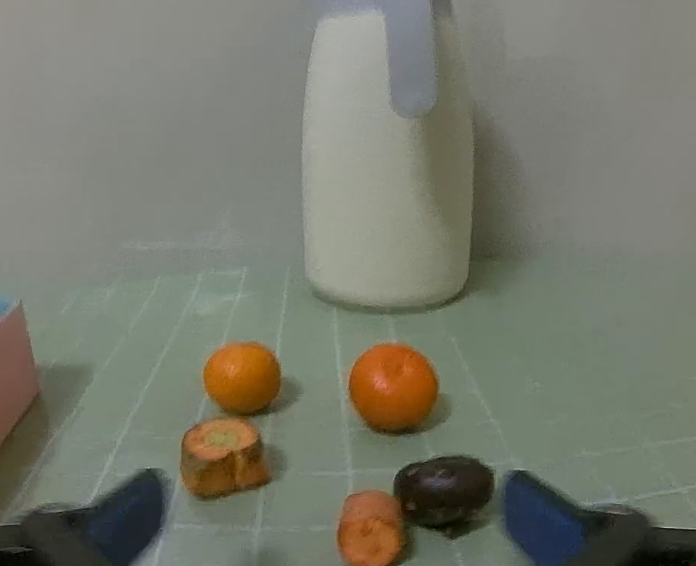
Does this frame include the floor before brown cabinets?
no
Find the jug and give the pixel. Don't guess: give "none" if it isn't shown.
[386, 181]
